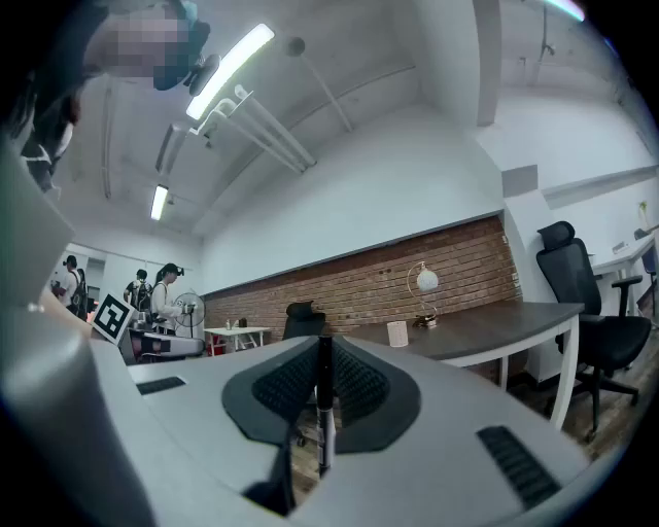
1. The spot at [384, 274] is how far from the spot at [318, 328] in meters?
0.77 m
2. How far into the scene is the spot at [417, 232], counting from the camera in meters?
1.15 m
3. distance from the spot at [417, 232] to the spot at [244, 195] in meters?
3.03 m
